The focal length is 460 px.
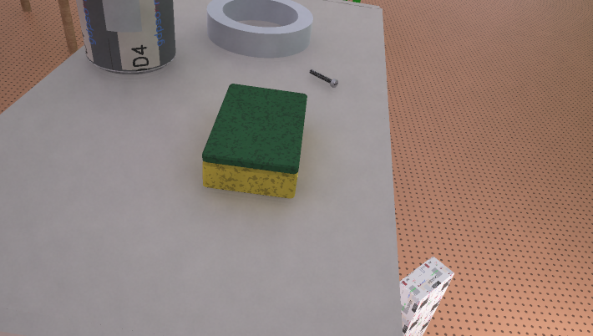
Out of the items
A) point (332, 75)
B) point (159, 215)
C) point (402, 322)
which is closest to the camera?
point (159, 215)

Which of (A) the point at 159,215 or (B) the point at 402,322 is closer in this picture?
(A) the point at 159,215

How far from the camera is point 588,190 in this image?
3.915 feet

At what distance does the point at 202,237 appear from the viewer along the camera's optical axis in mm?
256

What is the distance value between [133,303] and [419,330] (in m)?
0.635

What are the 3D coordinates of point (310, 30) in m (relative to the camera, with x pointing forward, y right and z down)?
(0.457, 0.014, -0.137)

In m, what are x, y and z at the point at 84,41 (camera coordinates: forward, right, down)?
(0.378, -0.173, -0.103)

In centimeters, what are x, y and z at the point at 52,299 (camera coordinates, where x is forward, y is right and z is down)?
(21.7, -11.4, 6.1)

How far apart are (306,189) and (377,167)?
59mm

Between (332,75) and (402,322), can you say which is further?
(402,322)

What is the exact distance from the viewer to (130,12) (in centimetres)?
34.9

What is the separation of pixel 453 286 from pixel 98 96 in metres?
0.769

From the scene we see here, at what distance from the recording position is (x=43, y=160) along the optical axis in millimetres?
291

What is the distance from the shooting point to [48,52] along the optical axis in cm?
144.0

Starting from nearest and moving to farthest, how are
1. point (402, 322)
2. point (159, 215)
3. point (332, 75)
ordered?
1. point (159, 215)
2. point (332, 75)
3. point (402, 322)

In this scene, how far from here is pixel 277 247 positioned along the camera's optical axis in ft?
0.842

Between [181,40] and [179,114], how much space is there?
0.130 meters

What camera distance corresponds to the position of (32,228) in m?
0.248

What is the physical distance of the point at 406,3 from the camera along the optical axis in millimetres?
2197

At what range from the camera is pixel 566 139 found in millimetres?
1385

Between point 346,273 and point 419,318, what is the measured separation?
0.514 m

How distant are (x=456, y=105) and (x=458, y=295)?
762 mm
